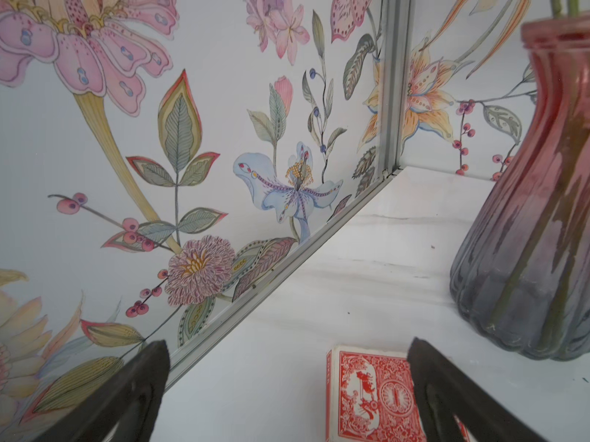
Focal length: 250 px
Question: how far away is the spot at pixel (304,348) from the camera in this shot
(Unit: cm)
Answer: 23.3

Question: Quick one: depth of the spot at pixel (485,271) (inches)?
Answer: 8.5

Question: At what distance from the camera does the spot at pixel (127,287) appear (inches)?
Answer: 10.0

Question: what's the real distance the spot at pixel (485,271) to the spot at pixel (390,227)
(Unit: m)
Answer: 0.146

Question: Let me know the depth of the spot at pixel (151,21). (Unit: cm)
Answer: 20.1

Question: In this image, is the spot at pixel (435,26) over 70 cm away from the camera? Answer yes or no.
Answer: No.

